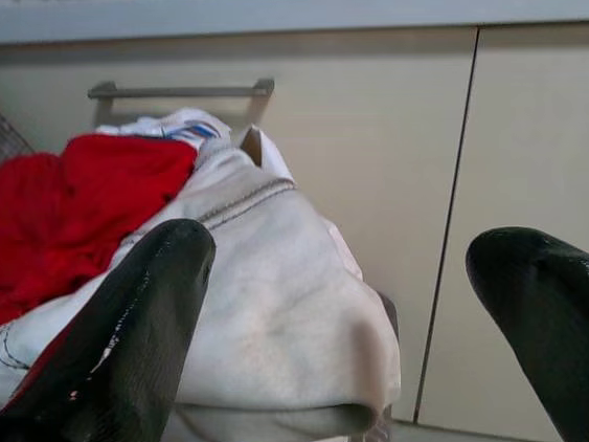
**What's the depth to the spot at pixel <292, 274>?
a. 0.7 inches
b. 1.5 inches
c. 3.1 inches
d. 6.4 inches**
d.

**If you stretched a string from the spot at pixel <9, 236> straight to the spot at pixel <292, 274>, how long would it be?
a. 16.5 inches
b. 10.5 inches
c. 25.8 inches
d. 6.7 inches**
b.

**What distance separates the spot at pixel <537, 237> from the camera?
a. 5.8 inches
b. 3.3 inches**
b.

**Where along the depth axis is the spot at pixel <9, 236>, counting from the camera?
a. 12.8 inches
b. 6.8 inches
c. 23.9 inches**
a.

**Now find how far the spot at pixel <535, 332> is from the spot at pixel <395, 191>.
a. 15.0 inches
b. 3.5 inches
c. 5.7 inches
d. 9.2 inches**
a.

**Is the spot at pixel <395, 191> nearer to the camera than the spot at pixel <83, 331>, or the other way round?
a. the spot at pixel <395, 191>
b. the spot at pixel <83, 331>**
b.

